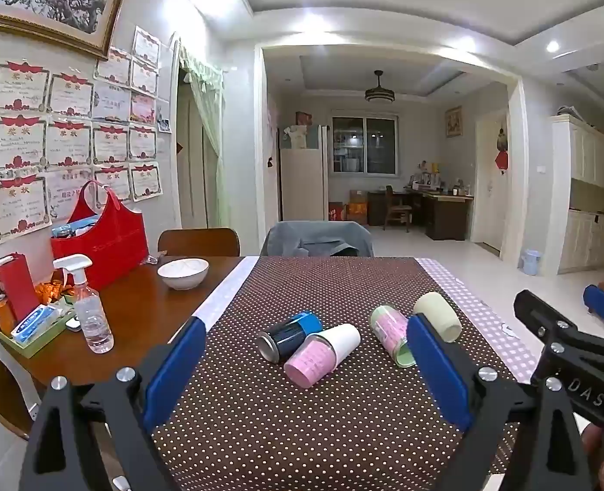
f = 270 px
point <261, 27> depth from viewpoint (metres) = 1.96
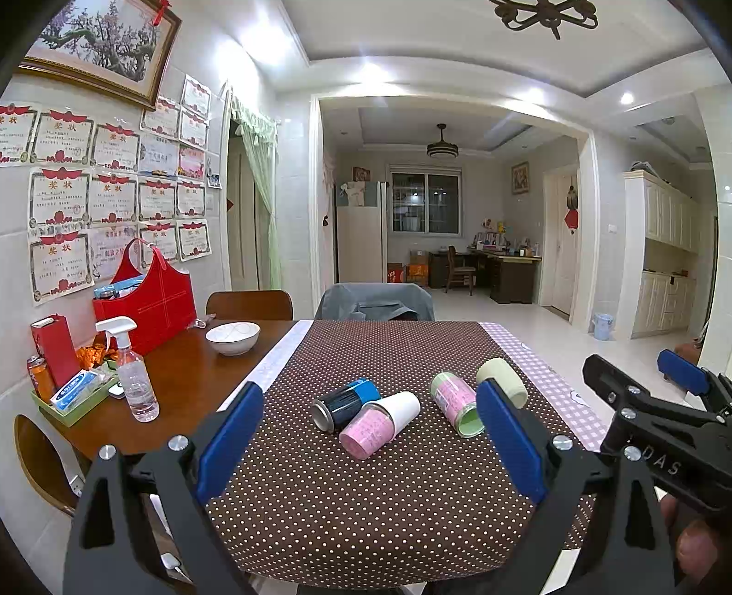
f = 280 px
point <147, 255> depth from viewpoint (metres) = 0.92
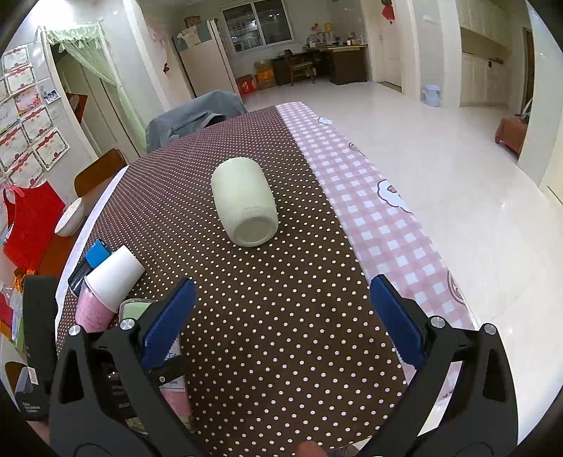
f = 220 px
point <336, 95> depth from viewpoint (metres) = 2.78
